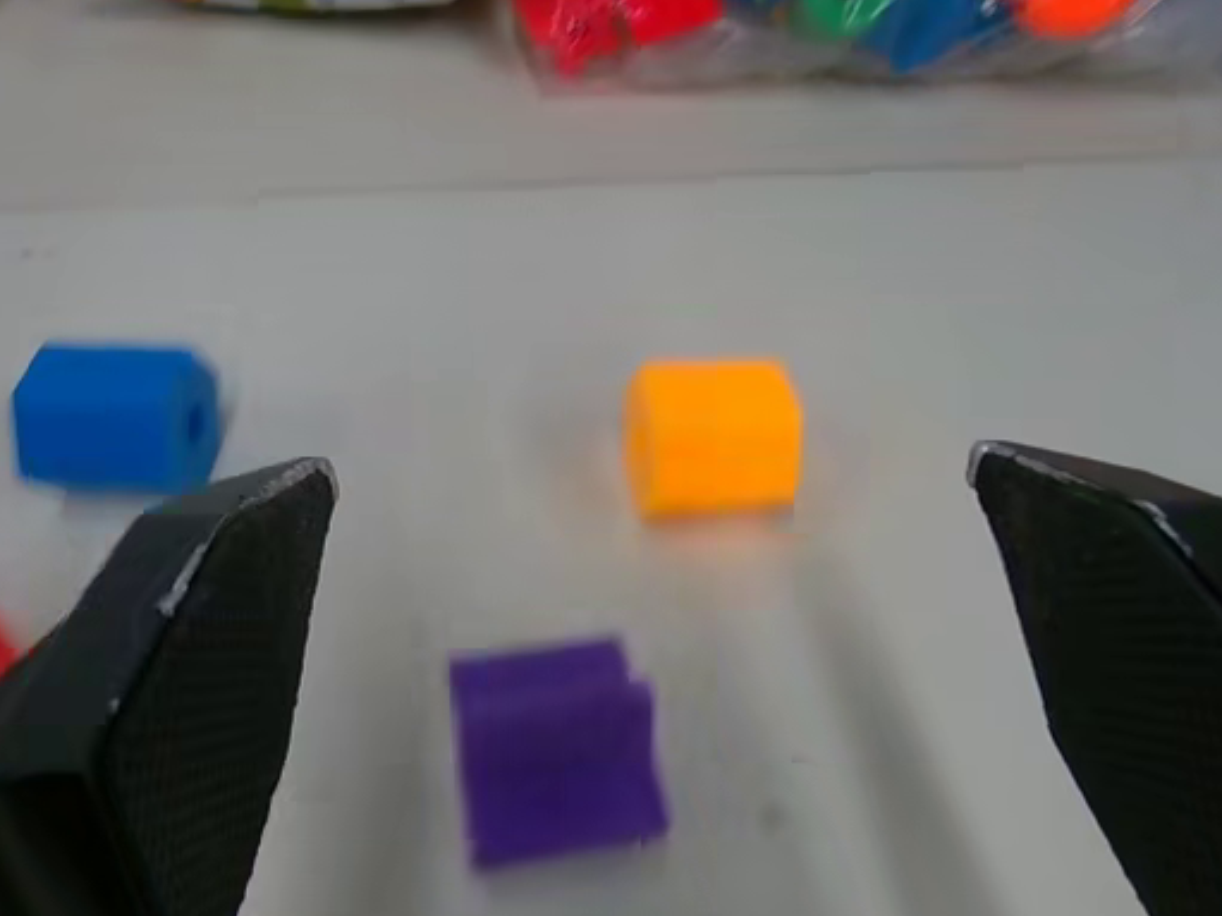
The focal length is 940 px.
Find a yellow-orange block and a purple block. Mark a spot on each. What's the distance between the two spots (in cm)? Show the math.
Yellow-orange block: at (713, 436), depth ≈ 18.2 cm
Purple block: at (558, 747), depth ≈ 14.3 cm
Offset in the image plane ≈ 5.5 cm
Depth offset = 18.2 - 14.3 = 3.9 cm
Distance = sqrt(offset in the image plane^2 + depth offset^2) = sqrt(5.5^2 + 3.9^2) = 6.7 cm
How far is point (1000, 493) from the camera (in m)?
0.10
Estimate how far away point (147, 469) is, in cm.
17.7
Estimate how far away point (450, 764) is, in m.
0.15
